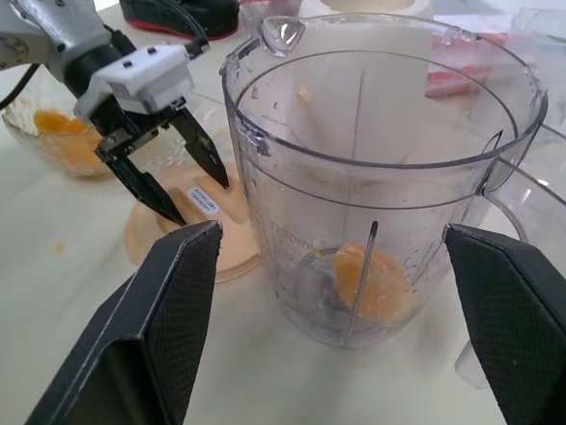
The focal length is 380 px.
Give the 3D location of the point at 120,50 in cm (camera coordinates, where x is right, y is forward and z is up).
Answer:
(-11.3, 26.5, 11.3)

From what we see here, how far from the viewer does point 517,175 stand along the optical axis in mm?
112

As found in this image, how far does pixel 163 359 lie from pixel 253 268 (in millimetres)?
238

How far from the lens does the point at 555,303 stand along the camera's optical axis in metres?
0.060

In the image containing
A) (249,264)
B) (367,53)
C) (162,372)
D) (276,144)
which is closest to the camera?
(162,372)

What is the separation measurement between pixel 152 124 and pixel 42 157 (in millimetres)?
160

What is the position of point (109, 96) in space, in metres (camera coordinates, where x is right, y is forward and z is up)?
(-0.109, 0.240, 0.074)

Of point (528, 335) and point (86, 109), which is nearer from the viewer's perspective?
point (528, 335)

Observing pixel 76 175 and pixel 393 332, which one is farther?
pixel 76 175

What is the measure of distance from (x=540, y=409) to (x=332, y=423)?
0.179 meters

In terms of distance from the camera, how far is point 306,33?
0.192 meters

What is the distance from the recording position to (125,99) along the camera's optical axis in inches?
8.81

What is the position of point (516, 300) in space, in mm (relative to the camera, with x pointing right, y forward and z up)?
(43, 68, -16)

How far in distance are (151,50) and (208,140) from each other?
0.095 metres

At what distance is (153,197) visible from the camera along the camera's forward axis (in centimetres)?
29.2

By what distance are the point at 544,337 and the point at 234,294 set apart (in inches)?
9.45

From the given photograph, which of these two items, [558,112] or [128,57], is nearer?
[128,57]

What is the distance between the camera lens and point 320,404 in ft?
0.735

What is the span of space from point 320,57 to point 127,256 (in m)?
0.218

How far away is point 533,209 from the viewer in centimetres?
11.5

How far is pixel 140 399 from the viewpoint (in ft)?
0.200

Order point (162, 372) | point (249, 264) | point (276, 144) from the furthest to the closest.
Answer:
1. point (249, 264)
2. point (276, 144)
3. point (162, 372)

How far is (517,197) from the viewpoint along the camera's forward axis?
0.380ft
